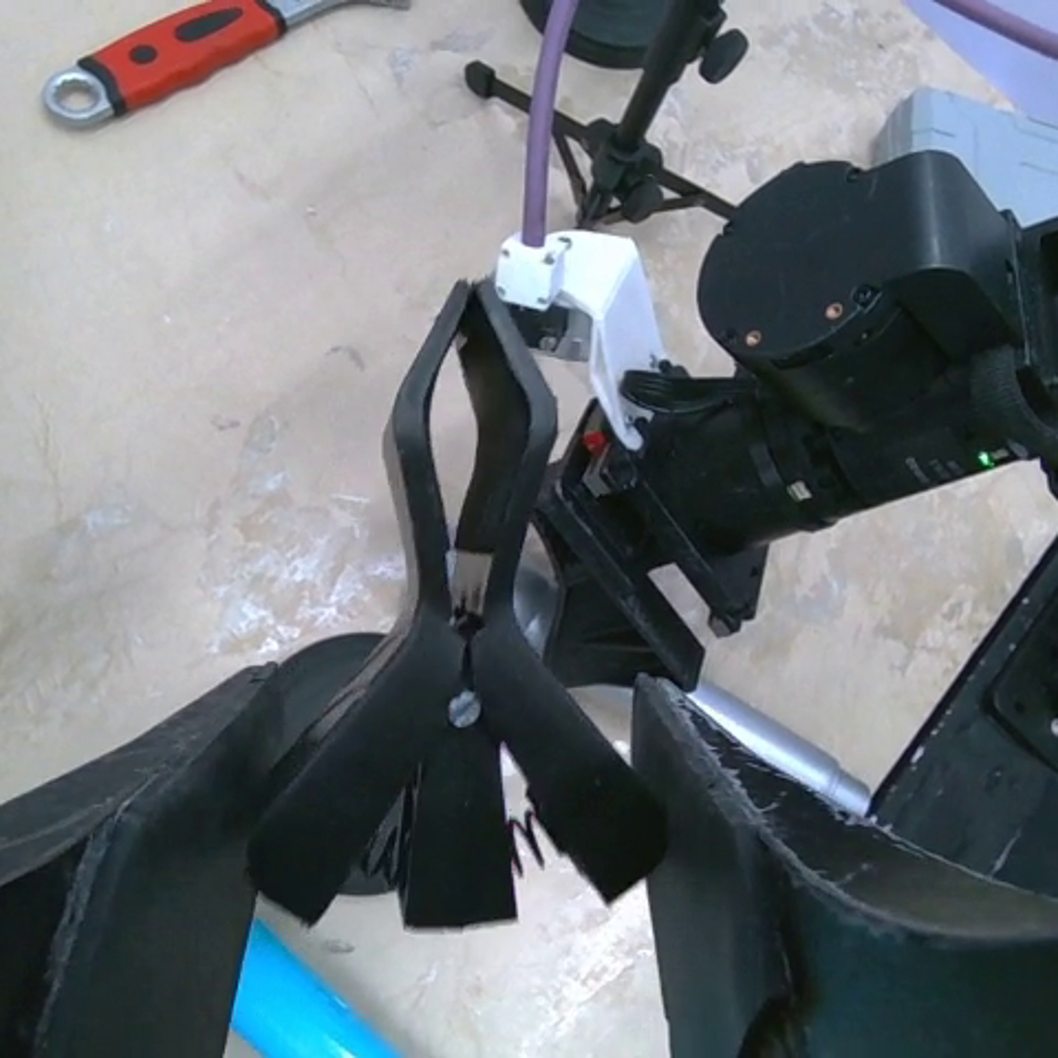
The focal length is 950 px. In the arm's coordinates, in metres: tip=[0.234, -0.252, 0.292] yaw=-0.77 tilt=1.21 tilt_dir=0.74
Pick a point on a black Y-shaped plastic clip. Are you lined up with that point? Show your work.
Black Y-shaped plastic clip: at (450, 695)
Where the gripper would land if lowered vertically: (457, 692)
Gap right in the picture: about -0.004 m
Gap up in the picture: about -0.006 m
Picture right, in the arm's axes = (cos(yaw), sin(yaw)) = (cos(-0.77), sin(-0.77)) = (0.718, -0.696)
Picture up, in the arm's axes = (-sin(yaw), cos(yaw)) = (0.696, 0.718)
Move = gap right * picture right + gap up * picture up = -0.004 * (0.718, -0.696) + (-0.006) * (0.696, 0.718) = (-0.007, -0.002) m
Target = tip + move = (0.234, -0.252) + (-0.007, -0.002) = (0.227, -0.254) m
Distance to move = sqrt((-0.007)^2 + (-0.002)^2) = 0.007 m
Lined up (within 0.02 m)? 0.007 < 0.02, so yes
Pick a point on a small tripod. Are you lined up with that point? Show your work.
Small tripod: at (633, 188)
Where the gripper would land if lowered vertically: (457, 692)
Gap right in the picture: about 0.113 m
Gap up in the picture: about 0.299 m
Picture right, in the arm's axes = (cos(yaw), sin(yaw)) = (cos(-0.77), sin(-0.77)) = (0.718, -0.696)
Picture up, in the arm's axes = (-sin(yaw), cos(yaw)) = (0.696, 0.718)
Move = gap right * picture right + gap up * picture up = 0.113 * (0.718, -0.696) + 0.299 * (0.696, 0.718) = (0.289, 0.136) m
Target = tip + move = (0.234, -0.252) + (0.289, 0.136) = (0.523, -0.116) m
Distance to move = sqrt(0.289^2 + 0.136^2) = 0.319 m
Lined up (within 0.02 m)? 0.319 >= 0.02, so no
